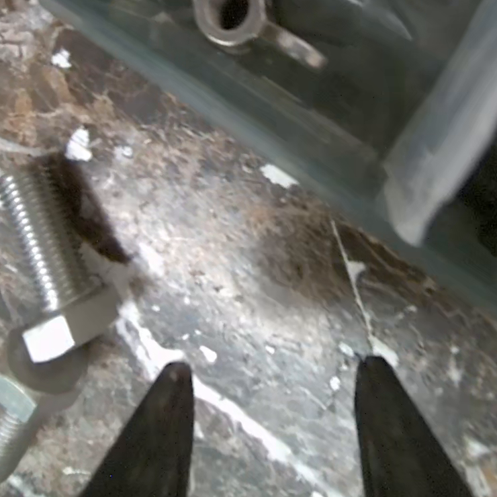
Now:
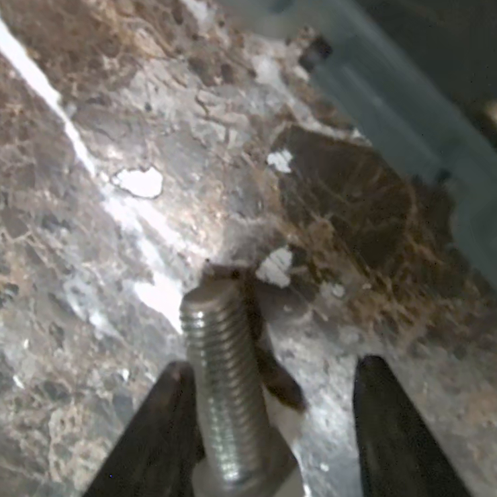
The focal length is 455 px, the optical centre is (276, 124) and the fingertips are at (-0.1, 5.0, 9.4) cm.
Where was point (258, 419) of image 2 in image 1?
[68, 256]
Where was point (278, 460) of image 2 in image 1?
[93, 287]
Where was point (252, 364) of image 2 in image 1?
[59, 220]
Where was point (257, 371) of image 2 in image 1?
[71, 229]
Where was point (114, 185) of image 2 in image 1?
out of view
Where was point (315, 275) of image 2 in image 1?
[108, 143]
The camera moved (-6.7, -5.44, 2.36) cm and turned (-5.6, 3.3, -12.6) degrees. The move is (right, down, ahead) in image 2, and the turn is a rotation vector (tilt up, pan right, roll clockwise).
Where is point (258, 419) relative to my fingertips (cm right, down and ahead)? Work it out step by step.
Same point in image 1: (68, 256)
Lens distortion: small
Without the rotation = (68, 256) rotated by (5.6, -3.3, 12.6) degrees = (20, 161)
Parallax in y = 161 - 419 = -258 px
Pixels from centre = 161 - 124 = 37 px
Depth = (focal length × move down - pixels from centre × move ahead) / parallax = (455 × (-5.44) - 37 × 2.36) / (-258) = (-2475.2 - 87.32) / (-258) = -2562.52 / (-258) = 9.9 cm
Right of the camera ≈ -0.4 cm
Down from the camera ≈ 6.1 cm
From the fingertips = (right, down, depth) - fingertips = (-0.4, 6.1, 9.9) - (-0.1, 5.0, 9.4) = (-0.3, 1.1, 0.5) cm
Between the fingers? maybe
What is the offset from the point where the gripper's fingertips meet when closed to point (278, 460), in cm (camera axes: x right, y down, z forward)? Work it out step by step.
Same point in image 1: (93, 287)
Lens distortion: small
Without the rotation = (93, 287) rotated by (5.6, -3.3, 12.6) degrees = (40, 196)
Parallax in y = 196 - 460 = -264 px
Pixels from centre = 196 - 124 = 72 px
Depth = (focal length × move down - pixels from centre × move ahead) / parallax = (455 × (-5.44) - 72 × 2.36) / (-264) = (-2475.2 - 169.92) / (-264) = -2645.12 / (-264) = 10.0 cm
Right of the camera ≈ 0.0 cm
Down from the camera ≈ 6.9 cm
From the fingertips = (right, down, depth) - fingertips = (0.0, 6.9, 10.0) - (-0.1, 5.0, 9.4) = (0.1, 1.9, 0.6) cm
Between the fingers? no
